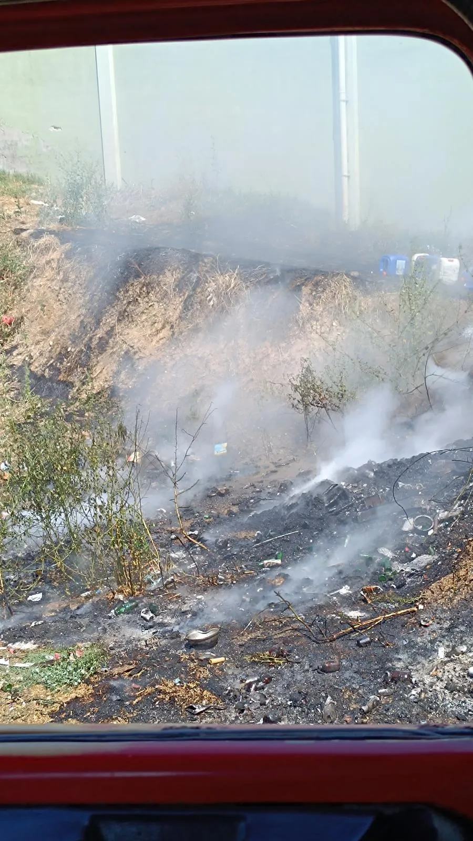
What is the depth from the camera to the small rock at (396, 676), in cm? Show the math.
Edges: (384, 677), (411, 677)
Actual size across the view ≈ 14.3 cm
Apparent size = 411 - 384 = 27 px
Focal length ≈ 640 px
Depth = focal length * actual size / apparent size = 640 * 14.3 / 27 = 339.0 cm
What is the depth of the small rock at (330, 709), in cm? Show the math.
Edges: (327, 696), (331, 723)
Actual size across the view ≈ 13.2 cm
Apparent size = sqrt((331 - 327)^2 + (723 - 696)^2) = 27 px
Depth = focal length * actual size / apparent size = 640 * 13.2 / 27 = 312.9 cm
